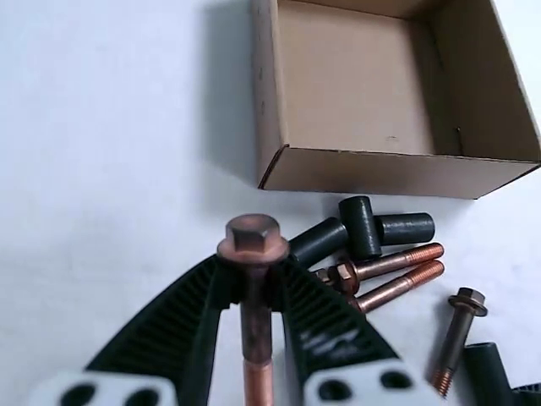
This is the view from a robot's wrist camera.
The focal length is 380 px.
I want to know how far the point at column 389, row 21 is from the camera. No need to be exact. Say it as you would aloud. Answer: eleven inches
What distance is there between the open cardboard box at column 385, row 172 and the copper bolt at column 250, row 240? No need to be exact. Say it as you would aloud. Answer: five inches
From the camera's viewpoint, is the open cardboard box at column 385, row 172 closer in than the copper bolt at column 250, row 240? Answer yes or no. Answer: no
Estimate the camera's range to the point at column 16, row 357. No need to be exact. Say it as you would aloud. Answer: seven inches
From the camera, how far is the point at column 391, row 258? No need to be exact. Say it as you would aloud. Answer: eight inches
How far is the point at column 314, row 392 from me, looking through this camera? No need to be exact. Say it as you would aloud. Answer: three inches
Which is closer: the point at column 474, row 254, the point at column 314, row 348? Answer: the point at column 314, row 348
